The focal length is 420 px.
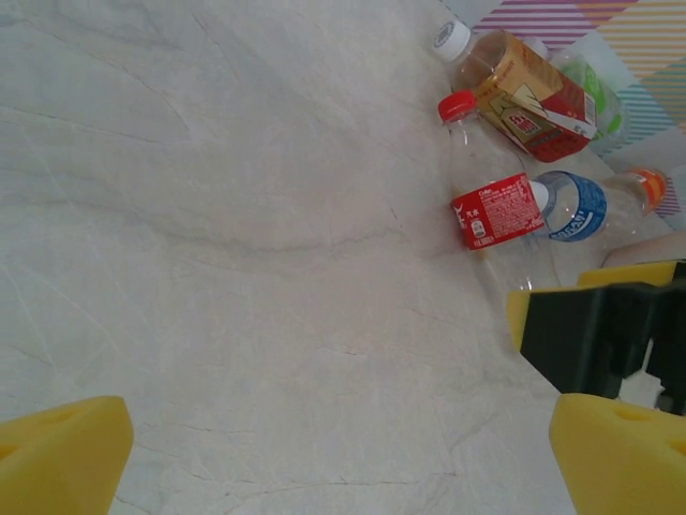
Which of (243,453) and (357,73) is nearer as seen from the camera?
(243,453)

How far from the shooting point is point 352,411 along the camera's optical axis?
27.6 centimetres

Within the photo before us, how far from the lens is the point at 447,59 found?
0.370m

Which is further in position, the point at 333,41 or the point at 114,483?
the point at 333,41

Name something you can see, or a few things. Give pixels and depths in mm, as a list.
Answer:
- blue-label bottle (579,209): 370 mm
- orange cap (649,185): 457 mm
- amber bottle (516,91): 369 mm
- green bottle (595,91): 443 mm
- red-label bottle (492,212): 324 mm

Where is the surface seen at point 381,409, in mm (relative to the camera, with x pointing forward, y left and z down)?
(288, -30, 103)

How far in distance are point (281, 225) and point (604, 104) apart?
396 mm

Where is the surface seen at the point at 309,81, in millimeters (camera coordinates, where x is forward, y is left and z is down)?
(314, 21, -133)

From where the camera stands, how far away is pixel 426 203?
353 mm

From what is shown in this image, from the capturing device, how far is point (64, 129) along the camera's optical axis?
0.219 meters

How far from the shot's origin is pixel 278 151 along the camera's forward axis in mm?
287

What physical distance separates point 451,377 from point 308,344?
0.129 metres

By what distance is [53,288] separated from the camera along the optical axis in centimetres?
20.3

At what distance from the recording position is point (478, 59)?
37.2cm

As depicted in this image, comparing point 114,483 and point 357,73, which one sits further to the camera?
point 357,73

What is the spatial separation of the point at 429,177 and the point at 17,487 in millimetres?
342

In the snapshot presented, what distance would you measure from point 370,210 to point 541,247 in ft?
0.717

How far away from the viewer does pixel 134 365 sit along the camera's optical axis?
0.215 meters
